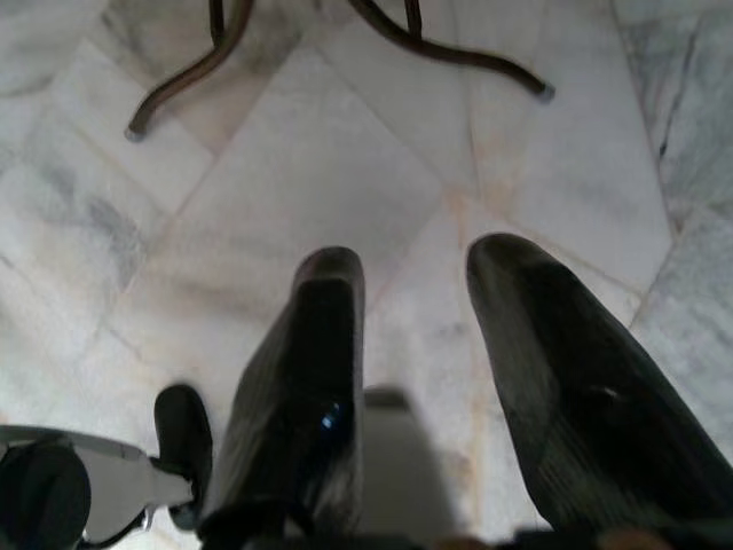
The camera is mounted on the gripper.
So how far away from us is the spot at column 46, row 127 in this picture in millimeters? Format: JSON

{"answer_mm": 728}

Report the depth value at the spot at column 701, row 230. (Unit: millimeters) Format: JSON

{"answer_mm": 660}

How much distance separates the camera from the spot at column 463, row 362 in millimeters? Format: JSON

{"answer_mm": 645}

